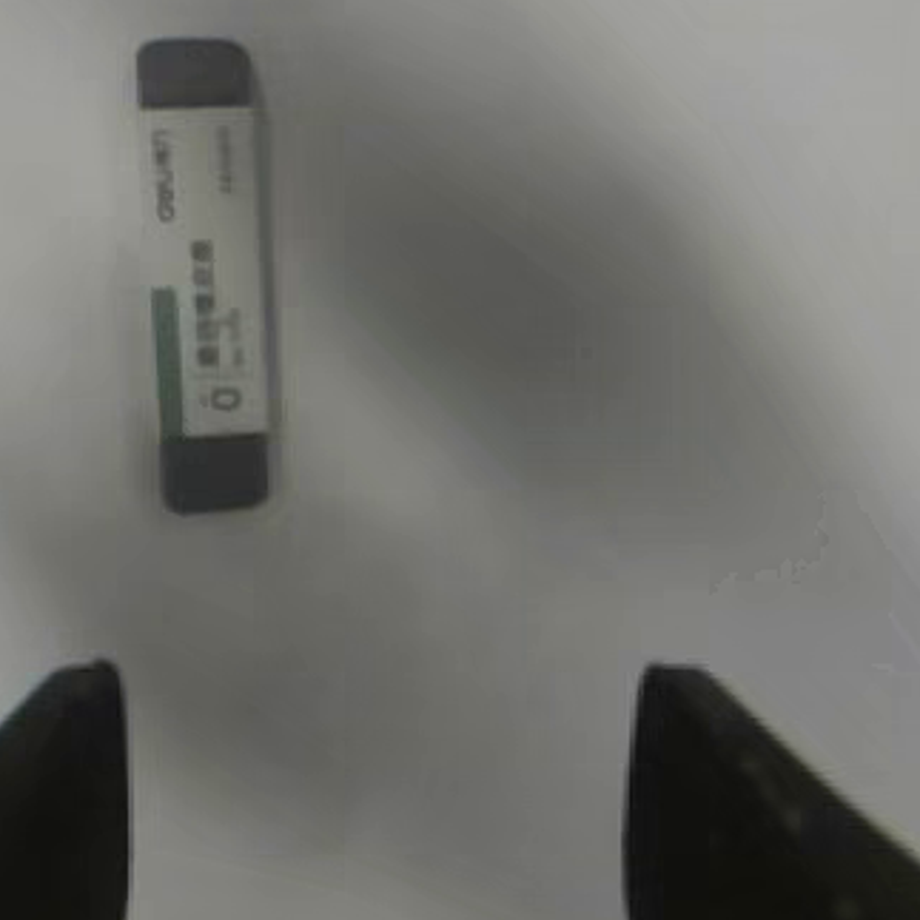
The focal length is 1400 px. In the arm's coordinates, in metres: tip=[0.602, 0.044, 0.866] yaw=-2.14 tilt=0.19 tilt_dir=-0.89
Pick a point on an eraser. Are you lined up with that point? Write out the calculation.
Eraser: pixel (200, 272)
Spot straight below the gripper: (340, 513)
Gap right in the image ≈ -0.021 m
Gap up in the image ≈ 0.035 m
Image right, in the arm's axes = (cos(yaw), sin(yaw)) = (cos(-2.14), sin(-2.14)) = (-0.539, -0.842)
Image up, in the arm's axes = (-sin(yaw), cos(yaw)) = (0.842, -0.539)
Move = gap right * image right + gap up * image up = -0.021 * (-0.539, -0.842) + 0.035 * (0.842, -0.539) = (0.041, -0.001) m
Target = tip + move = (0.602, 0.044) + (0.041, -0.001) = (0.643, 0.043) m
Length of the move = sqrt(0.041^2 + (-0.001)^2) = 0.041 m
Lined up (within 0.02 m)? 0.041 >= 0.02, so no
